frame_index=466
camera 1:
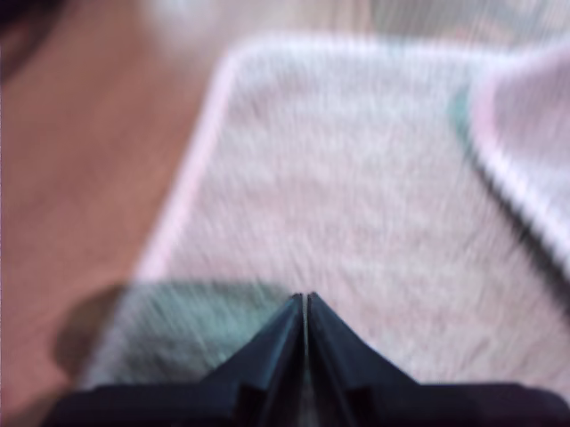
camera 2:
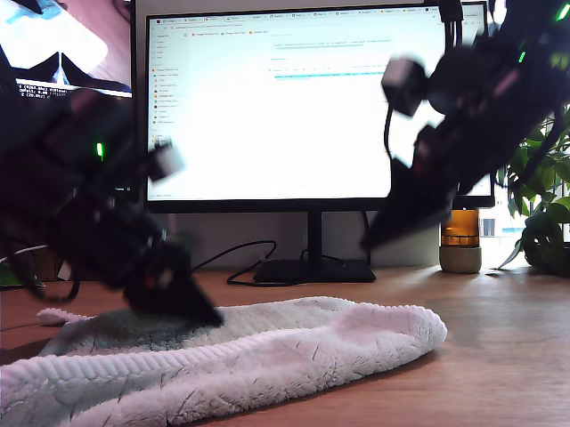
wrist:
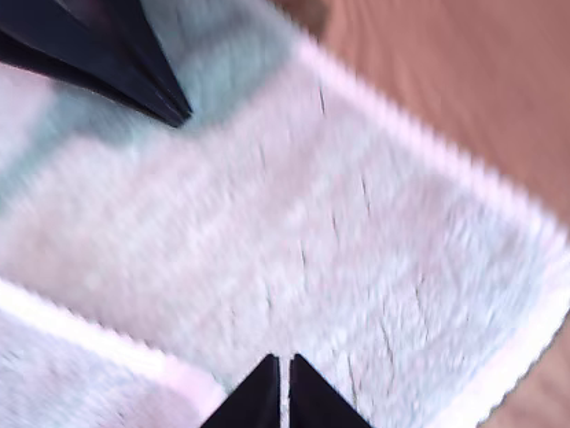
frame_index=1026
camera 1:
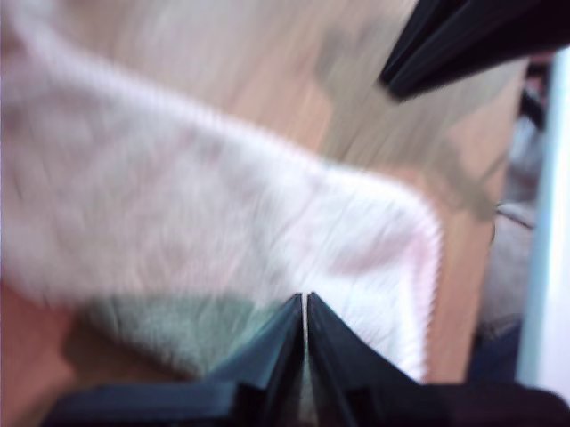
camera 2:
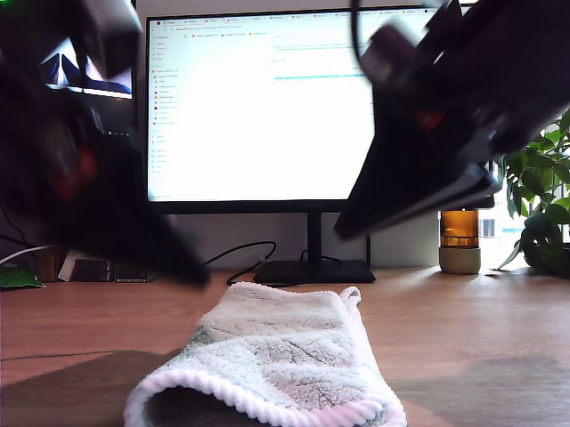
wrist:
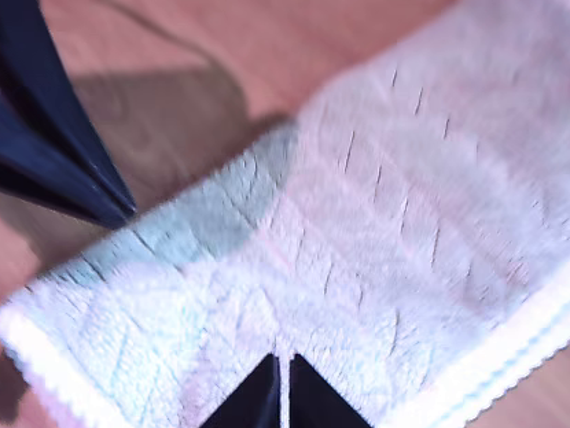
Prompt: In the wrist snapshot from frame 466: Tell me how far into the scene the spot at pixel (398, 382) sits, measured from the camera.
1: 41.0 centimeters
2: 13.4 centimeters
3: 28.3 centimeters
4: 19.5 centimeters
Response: 4

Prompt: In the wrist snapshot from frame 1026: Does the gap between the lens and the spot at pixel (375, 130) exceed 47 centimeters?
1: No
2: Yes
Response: 1

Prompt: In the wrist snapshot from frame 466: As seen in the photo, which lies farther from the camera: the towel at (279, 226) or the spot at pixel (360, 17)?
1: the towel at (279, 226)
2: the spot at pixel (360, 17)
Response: 2

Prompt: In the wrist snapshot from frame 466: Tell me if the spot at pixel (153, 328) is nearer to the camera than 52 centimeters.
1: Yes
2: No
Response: 1

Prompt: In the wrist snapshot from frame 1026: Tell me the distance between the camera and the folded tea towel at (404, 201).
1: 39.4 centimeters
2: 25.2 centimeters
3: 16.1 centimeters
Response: 2

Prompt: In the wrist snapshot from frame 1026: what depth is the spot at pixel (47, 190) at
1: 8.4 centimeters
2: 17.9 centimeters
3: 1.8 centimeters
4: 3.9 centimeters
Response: 2

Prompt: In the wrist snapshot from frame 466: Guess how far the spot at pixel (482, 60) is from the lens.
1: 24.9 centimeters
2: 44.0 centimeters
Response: 1

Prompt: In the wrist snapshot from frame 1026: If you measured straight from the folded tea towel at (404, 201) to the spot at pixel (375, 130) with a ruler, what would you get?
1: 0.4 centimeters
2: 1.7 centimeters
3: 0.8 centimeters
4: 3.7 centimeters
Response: 4

